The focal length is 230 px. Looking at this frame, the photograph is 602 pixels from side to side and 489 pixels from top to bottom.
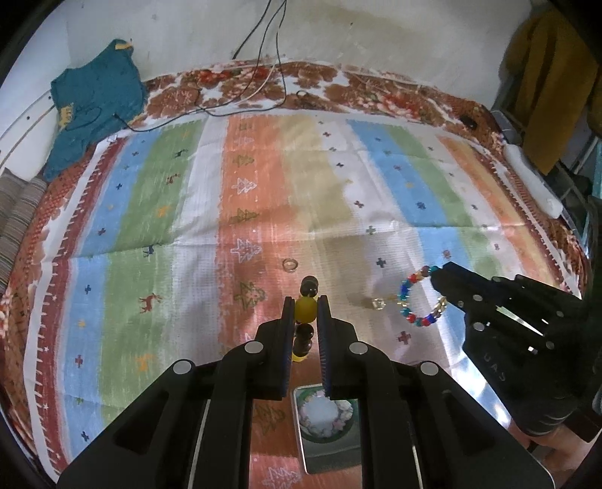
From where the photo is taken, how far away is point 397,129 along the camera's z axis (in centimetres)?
59.2

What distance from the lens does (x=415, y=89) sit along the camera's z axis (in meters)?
0.733

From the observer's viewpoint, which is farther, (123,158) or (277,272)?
(123,158)

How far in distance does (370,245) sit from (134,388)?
0.382 meters

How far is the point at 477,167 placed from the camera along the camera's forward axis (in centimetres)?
58.2

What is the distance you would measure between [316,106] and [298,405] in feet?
2.295

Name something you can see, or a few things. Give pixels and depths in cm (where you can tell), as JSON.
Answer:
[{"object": "striped cloth", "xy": [188, 225], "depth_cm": 31.6}, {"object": "teal garment", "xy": [94, 101]}, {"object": "small clear ring", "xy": [291, 264]}, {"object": "metal tin", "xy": [324, 421], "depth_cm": 20.2}]

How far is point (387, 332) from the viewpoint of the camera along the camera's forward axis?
274mm

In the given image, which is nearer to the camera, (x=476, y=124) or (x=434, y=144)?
(x=434, y=144)

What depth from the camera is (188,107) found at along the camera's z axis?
0.524 metres

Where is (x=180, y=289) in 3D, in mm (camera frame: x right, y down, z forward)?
(-159, 53, 263)

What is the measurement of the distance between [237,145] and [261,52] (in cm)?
56.3

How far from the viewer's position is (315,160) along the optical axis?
437mm

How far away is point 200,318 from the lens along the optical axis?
0.248 metres

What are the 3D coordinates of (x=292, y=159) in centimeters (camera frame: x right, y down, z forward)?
(-2.5, -17.4, 43.1)

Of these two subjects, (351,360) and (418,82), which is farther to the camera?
(418,82)

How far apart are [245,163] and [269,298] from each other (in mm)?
265

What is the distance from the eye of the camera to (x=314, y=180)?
40.3 cm
